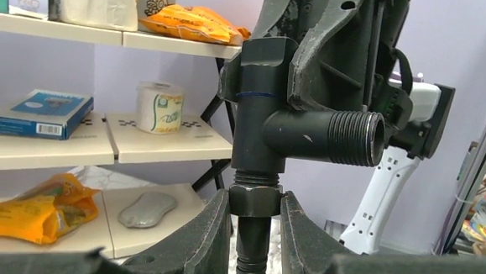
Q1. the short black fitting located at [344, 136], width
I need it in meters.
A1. 0.019 m.

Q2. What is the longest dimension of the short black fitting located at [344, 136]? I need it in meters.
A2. 0.047 m.

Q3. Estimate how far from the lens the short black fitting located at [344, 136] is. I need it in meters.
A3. 0.115 m.

